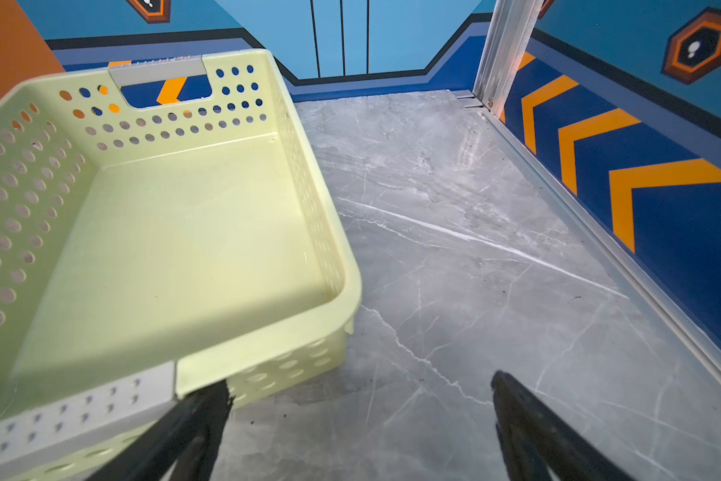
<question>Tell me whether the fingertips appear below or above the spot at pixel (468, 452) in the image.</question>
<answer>above</answer>
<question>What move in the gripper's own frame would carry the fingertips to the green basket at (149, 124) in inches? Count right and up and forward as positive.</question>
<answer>(-7.8, 2.4, 8.1)</answer>
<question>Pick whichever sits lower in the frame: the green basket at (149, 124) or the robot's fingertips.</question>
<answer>the robot's fingertips</answer>
